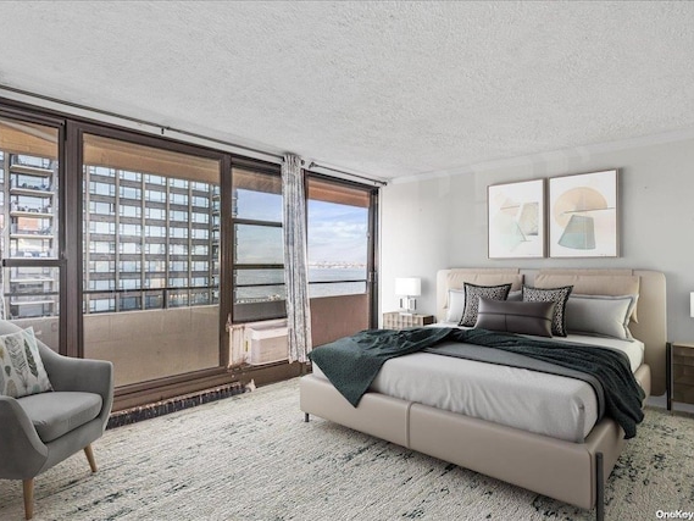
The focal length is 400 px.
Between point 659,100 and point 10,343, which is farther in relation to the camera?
point 659,100

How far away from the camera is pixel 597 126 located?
3.70m

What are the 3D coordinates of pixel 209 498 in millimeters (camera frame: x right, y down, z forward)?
(-768, 1323, 2228)

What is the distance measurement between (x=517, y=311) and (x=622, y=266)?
4.44ft

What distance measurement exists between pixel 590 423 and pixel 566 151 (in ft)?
10.6

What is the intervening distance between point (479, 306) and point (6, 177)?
4.07 meters

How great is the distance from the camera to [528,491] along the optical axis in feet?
7.69

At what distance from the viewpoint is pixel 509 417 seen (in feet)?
7.56

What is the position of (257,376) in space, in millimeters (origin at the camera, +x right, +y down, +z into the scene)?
(-967, 1255, 4354)

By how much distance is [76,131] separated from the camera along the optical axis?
10.3 ft

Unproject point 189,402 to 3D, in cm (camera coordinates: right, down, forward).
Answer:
(-145, 130, 369)

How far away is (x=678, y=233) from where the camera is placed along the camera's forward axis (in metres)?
3.85

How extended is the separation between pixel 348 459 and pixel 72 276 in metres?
2.49

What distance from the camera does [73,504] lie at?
83.7 inches

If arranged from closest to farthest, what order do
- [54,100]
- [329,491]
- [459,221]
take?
[329,491]
[54,100]
[459,221]

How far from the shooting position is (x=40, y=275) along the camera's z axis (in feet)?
9.85

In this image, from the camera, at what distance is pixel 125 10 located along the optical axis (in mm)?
1998

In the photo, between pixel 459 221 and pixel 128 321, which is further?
pixel 459 221

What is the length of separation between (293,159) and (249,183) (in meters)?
0.59

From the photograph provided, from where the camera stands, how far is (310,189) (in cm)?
521

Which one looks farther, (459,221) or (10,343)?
(459,221)

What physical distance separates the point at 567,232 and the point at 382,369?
282 centimetres

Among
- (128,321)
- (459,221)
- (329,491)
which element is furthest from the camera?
(459,221)
